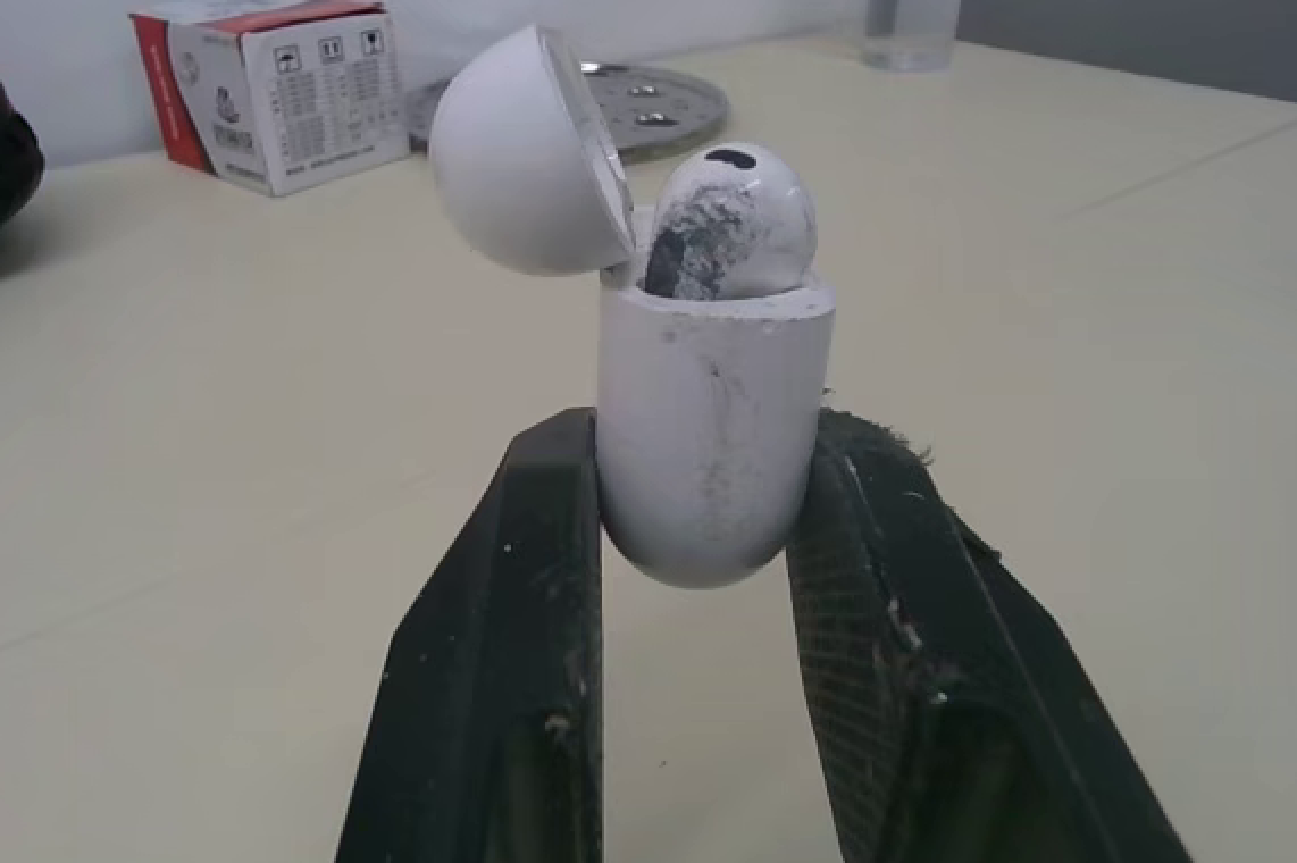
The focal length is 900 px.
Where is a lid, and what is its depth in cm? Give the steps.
Pixel: (523, 155)
Opposite edges: (483, 53), (565, 272)
Span in pixels = √((565 - 483)² + (272 - 53)²) = 234 px
Physical span ≈ 2.0 cm
Distance = focal length · physical span / span in pixels = 900 · 2.0 / 234 = 7.7 cm
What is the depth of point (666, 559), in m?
0.082
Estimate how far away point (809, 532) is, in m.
0.081
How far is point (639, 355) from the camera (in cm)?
7.7
